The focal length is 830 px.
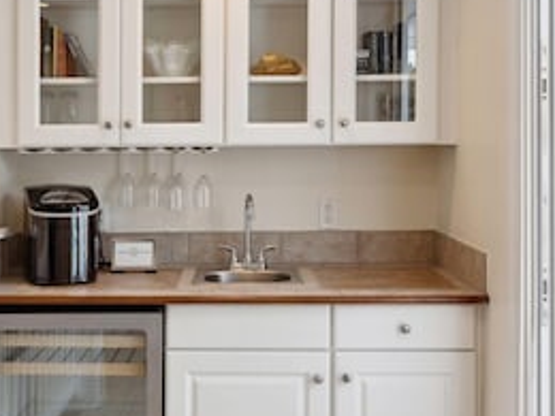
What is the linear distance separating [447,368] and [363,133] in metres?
0.87

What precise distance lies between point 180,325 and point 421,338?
0.79m

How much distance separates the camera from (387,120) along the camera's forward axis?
9.84ft

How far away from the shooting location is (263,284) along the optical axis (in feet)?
9.65

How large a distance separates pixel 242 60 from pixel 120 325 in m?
1.02

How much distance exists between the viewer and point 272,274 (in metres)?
3.16

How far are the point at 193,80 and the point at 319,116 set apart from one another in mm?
479

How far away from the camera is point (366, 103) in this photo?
300 centimetres

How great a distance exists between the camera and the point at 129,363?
2.76 m

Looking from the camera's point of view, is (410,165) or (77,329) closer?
(77,329)

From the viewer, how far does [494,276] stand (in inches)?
103

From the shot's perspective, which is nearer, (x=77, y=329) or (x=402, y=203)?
(x=77, y=329)

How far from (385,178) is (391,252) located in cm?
30

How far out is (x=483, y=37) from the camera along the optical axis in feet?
8.75

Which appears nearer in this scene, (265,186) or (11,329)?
(11,329)

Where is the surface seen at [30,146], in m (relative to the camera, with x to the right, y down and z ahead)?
(-0.89, -0.23, 2.97)

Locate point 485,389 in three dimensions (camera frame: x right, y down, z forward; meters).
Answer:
(0.67, 0.58, 2.73)

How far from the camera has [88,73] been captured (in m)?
2.98

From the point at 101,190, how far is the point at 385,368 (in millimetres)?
1325

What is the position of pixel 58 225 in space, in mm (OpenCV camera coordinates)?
(-742, 56, 2808)

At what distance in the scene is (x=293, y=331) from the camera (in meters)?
2.72
